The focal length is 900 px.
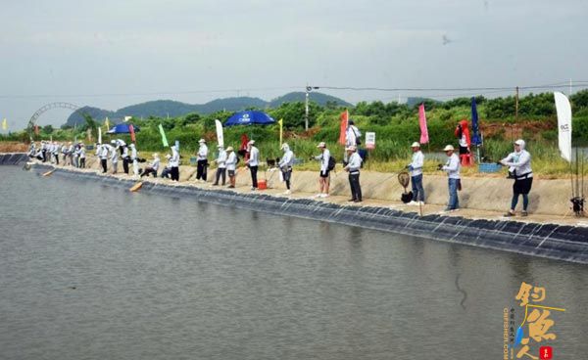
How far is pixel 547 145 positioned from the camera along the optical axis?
29781 millimetres

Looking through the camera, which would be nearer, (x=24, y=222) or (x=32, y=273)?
(x=32, y=273)

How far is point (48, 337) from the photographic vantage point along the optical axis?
11.4 m

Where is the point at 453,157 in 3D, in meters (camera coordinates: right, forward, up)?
(3.81, 21.52, 0.55)

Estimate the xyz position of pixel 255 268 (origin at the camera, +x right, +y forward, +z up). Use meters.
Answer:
(-0.71, 16.52, -1.63)

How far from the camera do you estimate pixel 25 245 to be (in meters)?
21.1

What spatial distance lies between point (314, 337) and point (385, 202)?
48.3ft

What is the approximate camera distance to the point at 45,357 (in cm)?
1039

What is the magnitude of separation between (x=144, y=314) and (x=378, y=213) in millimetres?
11390

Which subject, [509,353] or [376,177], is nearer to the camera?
[509,353]

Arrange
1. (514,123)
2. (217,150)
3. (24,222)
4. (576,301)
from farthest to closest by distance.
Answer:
(514,123) → (217,150) → (24,222) → (576,301)

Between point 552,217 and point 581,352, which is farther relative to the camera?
point 552,217

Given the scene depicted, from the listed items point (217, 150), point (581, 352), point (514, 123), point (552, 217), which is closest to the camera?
point (581, 352)

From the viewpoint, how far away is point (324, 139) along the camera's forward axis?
2394 inches

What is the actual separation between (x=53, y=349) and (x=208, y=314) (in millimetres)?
2445

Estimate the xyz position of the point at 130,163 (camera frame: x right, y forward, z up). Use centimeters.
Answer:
(-964, 5316, 96)

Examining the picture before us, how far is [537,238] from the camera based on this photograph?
17.6 meters

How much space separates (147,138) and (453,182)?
5909cm

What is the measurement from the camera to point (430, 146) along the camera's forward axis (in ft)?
187

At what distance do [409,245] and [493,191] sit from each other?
14.5 ft

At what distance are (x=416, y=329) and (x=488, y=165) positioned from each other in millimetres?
14808

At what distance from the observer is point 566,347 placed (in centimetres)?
1025

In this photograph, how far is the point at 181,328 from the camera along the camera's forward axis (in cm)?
1173
